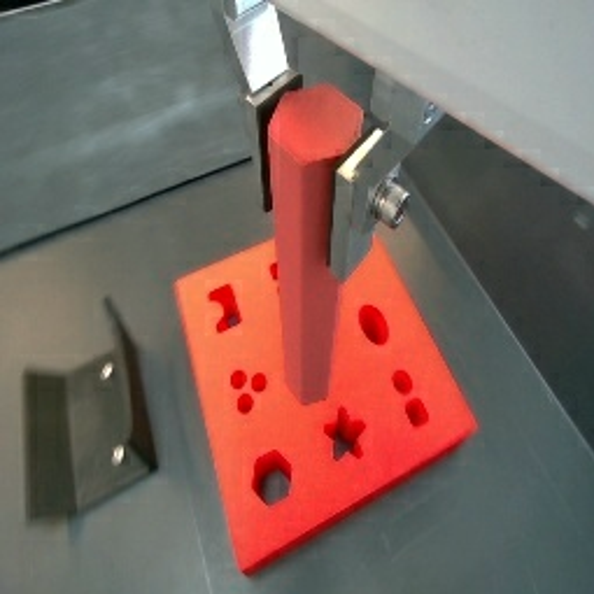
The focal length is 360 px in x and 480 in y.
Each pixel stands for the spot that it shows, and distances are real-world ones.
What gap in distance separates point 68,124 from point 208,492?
40.9 cm

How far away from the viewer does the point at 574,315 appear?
1.185ft

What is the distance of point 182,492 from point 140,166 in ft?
1.13

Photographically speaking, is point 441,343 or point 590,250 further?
point 441,343

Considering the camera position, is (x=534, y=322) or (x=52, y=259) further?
(x=52, y=259)

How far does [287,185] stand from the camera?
0.12 m

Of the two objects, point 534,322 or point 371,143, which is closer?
point 371,143

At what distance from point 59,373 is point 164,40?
1.187ft

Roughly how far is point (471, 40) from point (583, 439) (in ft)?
1.45

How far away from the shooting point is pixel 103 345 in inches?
16.65

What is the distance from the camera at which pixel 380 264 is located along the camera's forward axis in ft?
1.35

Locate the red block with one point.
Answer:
(324, 399)

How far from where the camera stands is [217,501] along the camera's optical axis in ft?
1.16

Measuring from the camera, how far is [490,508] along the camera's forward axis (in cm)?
35.2

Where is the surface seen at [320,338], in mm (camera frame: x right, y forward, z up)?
(12, 187, -16)

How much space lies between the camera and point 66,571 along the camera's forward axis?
326mm

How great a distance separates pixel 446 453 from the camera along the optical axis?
35.6 cm

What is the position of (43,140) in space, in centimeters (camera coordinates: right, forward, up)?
(-33.8, 47.4, 15.6)
